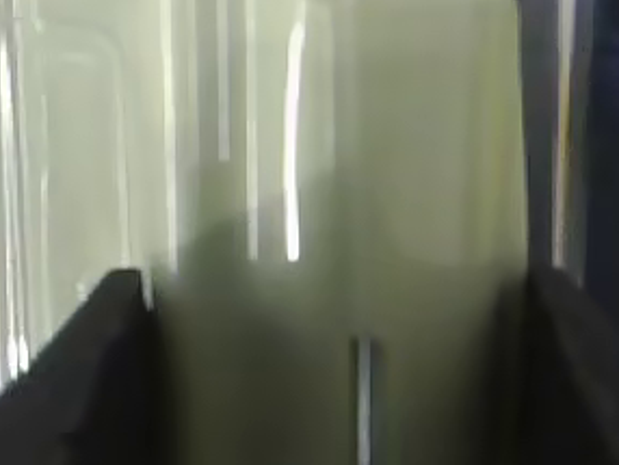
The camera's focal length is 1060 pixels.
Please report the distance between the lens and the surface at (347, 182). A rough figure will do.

~9 centimeters.

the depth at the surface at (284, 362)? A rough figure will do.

~10 centimeters.

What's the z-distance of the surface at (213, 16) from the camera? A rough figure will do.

~9 centimeters.

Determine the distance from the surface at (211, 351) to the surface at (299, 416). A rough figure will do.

~1 centimeter.

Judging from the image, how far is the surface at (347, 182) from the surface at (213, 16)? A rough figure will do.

~2 centimeters.

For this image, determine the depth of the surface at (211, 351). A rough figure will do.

~10 centimeters.

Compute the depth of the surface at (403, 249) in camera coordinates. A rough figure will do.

~9 centimeters.

